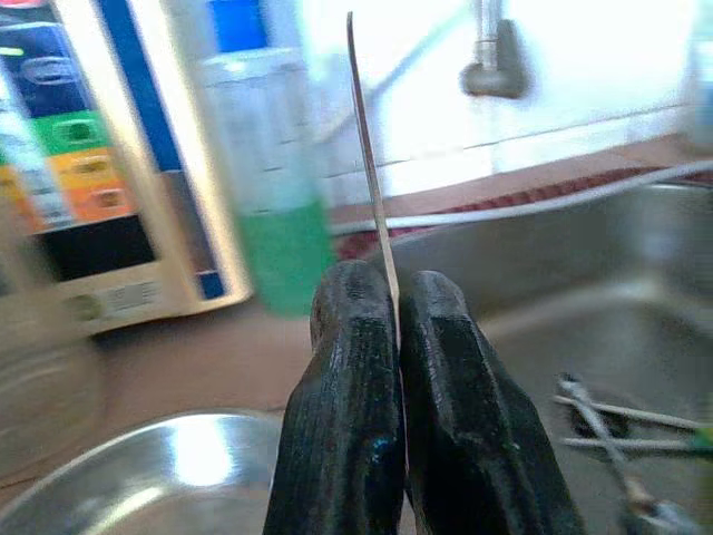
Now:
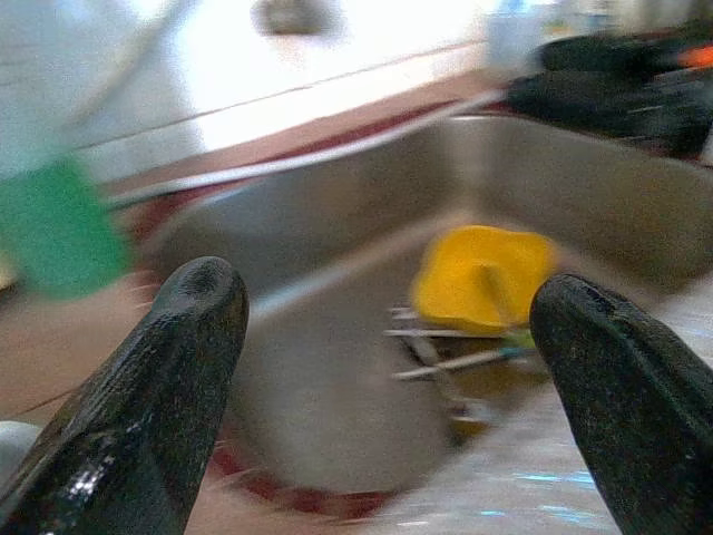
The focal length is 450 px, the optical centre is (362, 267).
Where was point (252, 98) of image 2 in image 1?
[443, 151]
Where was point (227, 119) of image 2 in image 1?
[418, 168]
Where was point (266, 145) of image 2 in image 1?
[451, 195]
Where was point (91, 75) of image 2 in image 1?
[317, 124]
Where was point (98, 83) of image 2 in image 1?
[321, 130]
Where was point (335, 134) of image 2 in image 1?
[520, 191]
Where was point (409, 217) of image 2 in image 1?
[582, 282]
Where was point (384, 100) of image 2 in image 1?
[570, 161]
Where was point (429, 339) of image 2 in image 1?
[599, 413]
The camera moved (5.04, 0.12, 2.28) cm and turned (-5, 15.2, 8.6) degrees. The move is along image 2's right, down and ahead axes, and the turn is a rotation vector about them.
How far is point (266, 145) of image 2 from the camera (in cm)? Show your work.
Match in image 1: (451, 195)
Lens distortion: small
Without the rotation = (451, 195) rotated by (5, -15.2, -8.6) degrees = (317, 152)
Parallax in x = 317 - 266 = 51 px
Pixels from centre = 317 - 362 = -45 px
Depth = (focal length × move right - pixels from centre × move ahead) / parallax = (450 × 5.04 - (-45) × 2.28) / 51 = (2268 - (-102.6)) / 51 = 2370.6 / 51 = 46.5 cm
